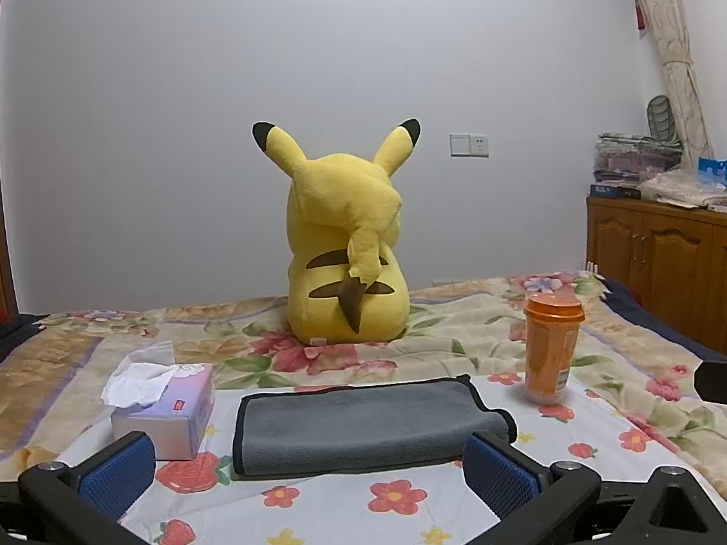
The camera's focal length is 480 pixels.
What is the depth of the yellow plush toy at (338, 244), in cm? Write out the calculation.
Real size: about 35.3 cm
Edge pixels: (336, 153), (341, 342)
Apparent size = sqrt((341 - 336)^2 + (342 - 153)^2) = 189 px
Distance from the camera = focal length * real size / apparent size = 480 * 35.3 / 189 = 89.7 cm
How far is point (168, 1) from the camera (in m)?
1.54
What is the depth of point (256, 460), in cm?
45.8
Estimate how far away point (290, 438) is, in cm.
50.5
